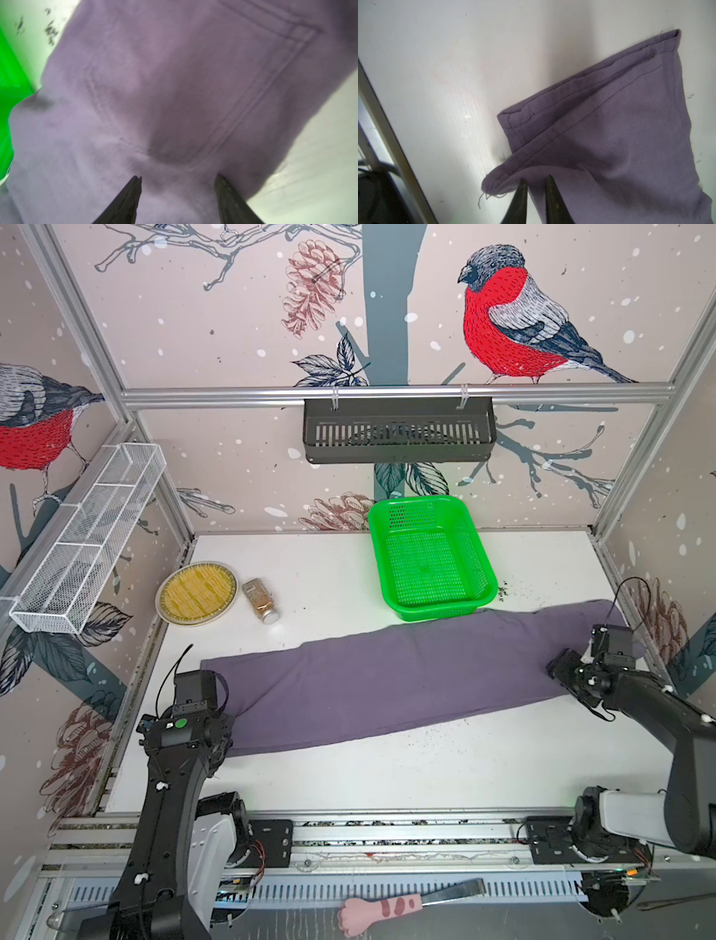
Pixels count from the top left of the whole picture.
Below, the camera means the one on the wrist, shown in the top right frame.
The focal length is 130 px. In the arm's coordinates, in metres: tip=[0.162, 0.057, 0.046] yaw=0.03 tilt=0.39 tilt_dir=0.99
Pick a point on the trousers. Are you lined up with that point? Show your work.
Trousers: pixel (619, 126)
Where the gripper would land: (536, 180)
Offset right in the image ≈ 0.098 m
Offset up in the image ≈ 0.027 m
Image right, in the arm's axes = (cos(yaw), sin(yaw)) = (cos(0.03), sin(0.03)) = (1.000, 0.030)
Image up, in the arm's axes = (-sin(yaw), cos(yaw)) = (-0.030, 1.000)
Move = offset right × image right + offset up × image up = 0.098 × (1.000, 0.030) + 0.027 × (-0.030, 1.000) = (0.097, 0.030) m
Goal = tip + move = (0.162, 0.057) + (0.097, 0.030) = (0.259, 0.087) m
Length of the move = √(0.097² + 0.030²) = 0.102 m
Lined up (within 0.02 m)? 0.102 ≥ 0.02, so no
